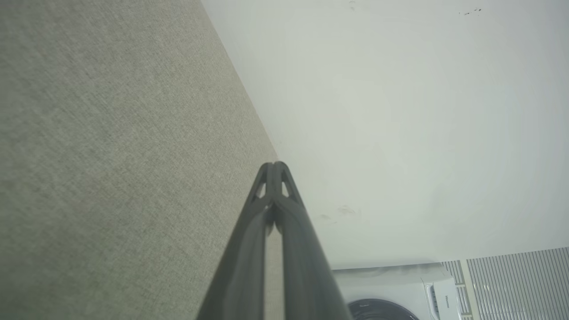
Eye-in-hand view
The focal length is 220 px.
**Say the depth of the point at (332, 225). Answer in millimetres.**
About 1002 millimetres

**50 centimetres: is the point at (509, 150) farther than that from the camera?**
Yep

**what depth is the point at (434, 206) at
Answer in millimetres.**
About 871 millimetres

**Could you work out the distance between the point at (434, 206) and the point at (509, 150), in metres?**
About 0.321 metres

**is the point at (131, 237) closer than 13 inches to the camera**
Yep

